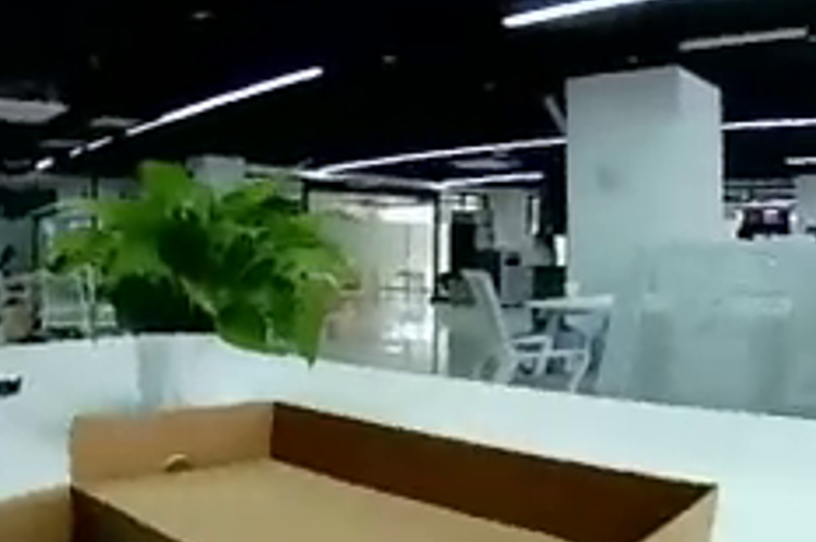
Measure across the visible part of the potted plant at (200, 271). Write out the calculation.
Real size ≈ 16.9 cm
Endpoints: (189, 329), (218, 189)
Size in pixels = √((218 - 189)² + (329 - 189)²) = 143 px
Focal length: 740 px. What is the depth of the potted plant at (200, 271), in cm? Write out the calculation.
Distance from the camera = focal length × real size / size in pixels = 740 × 16.9 / 143 = 87.5 cm
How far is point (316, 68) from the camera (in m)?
5.084
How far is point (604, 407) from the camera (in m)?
1.008
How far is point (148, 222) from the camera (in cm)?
81.7
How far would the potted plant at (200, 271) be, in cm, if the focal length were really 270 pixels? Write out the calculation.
Distance from the camera = focal length × real size / size in pixels = 270 × 16.9 / 143 = 31.9 cm
